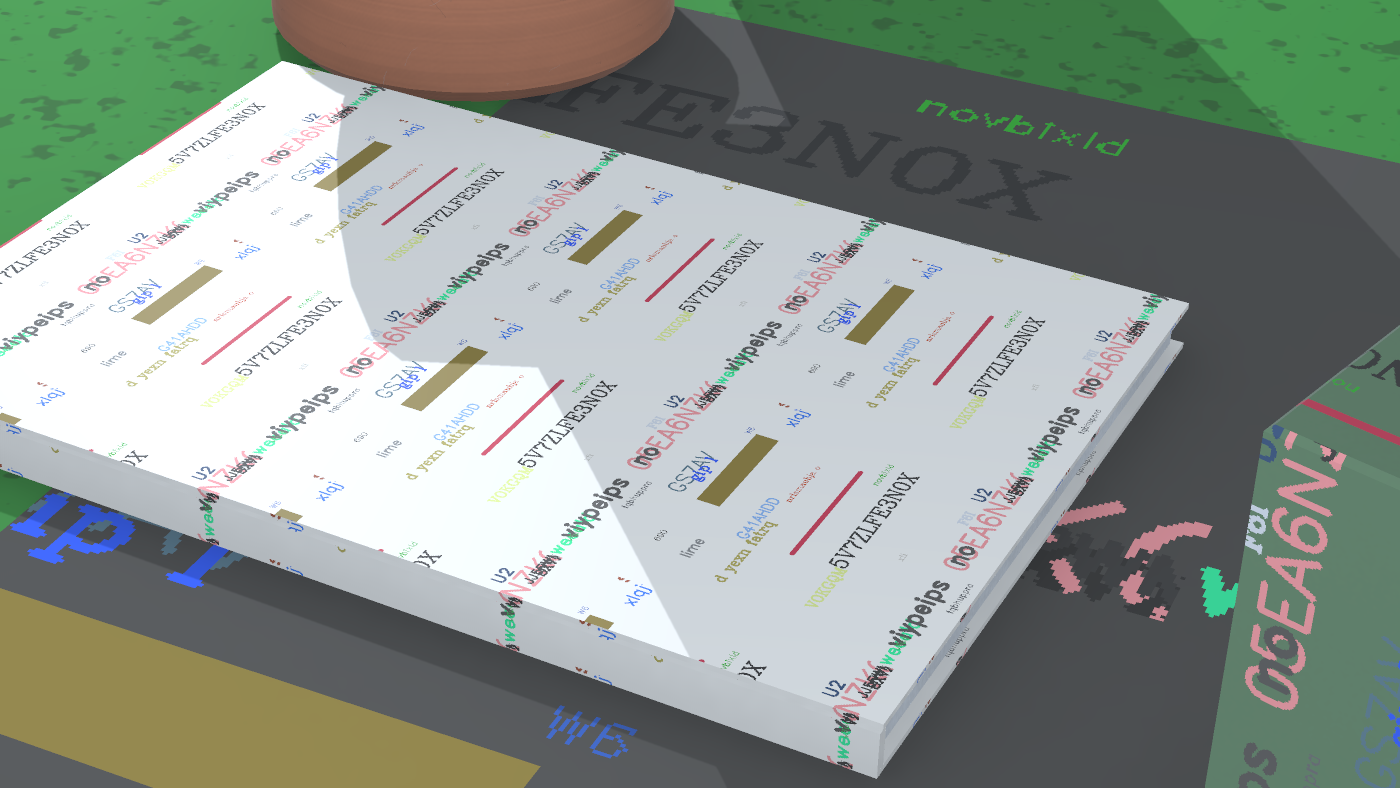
what is distance of the point at <807, 418> to the camera
43.2 cm

Can you tell how far the point at <399, 618> is from the camera?
40.0 cm

What distance is the point at <568, 58> from the camera at?
54.1 cm

Please report the distance between the lens and the point at <1209, 725>.
38.4 cm

Please determine how far apart the point at <1199, 434> and the point at <357, 608> are.
14.4 cm

